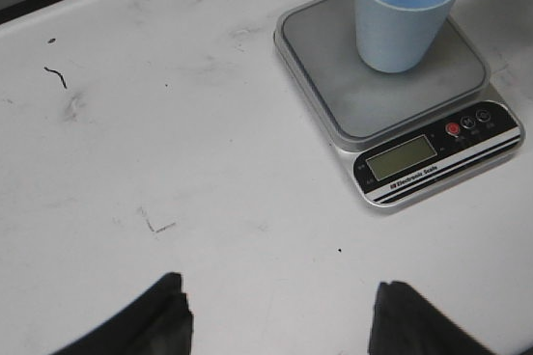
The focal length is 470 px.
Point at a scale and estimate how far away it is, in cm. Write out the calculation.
Position in the image: (411, 132)
Edge pixels: (323, 127), (470, 44)
Apparent size = √((470 - 323)² + (127 - 44)²) = 169 px
True size ≈ 14.5 cm
Depth = focal length · true size / apparent size = 470 · 14.5 / 169 = 40.3 cm
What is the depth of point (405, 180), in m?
0.374
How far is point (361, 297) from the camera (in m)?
0.359
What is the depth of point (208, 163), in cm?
40.8
